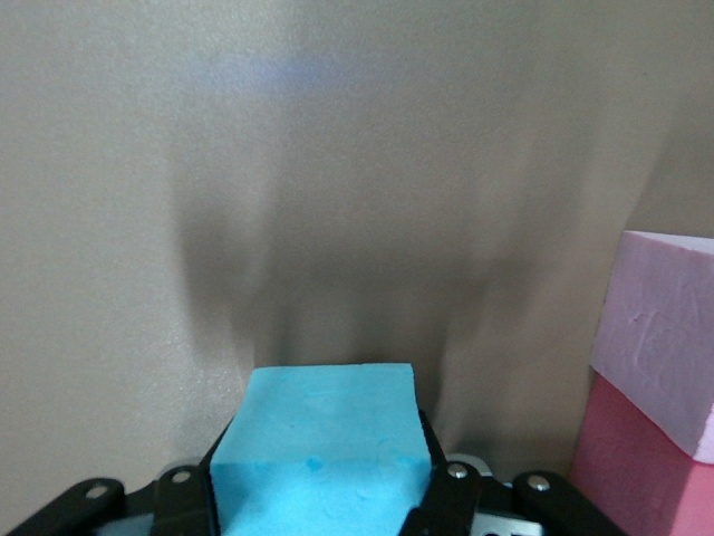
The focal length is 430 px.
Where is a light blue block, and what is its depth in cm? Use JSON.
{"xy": [320, 455], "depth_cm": 11.4}
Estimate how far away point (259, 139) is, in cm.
14.3
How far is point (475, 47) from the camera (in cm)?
14.4
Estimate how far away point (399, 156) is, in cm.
15.0
